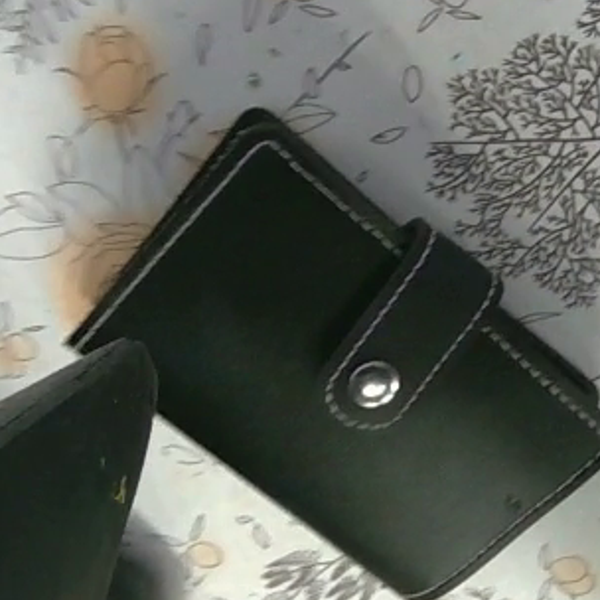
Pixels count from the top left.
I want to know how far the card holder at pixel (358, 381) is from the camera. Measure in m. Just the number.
0.178
